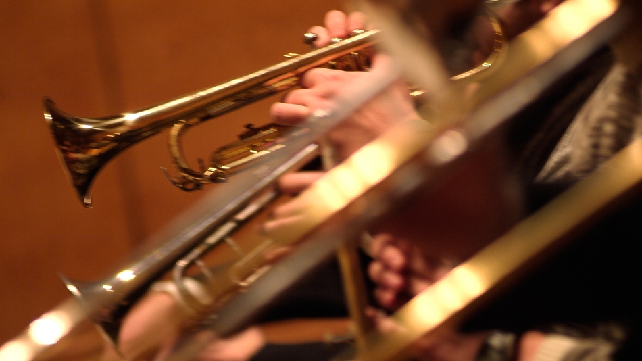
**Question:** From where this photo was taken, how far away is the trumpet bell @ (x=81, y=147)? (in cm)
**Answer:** 80.2

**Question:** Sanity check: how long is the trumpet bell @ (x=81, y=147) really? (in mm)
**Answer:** 122

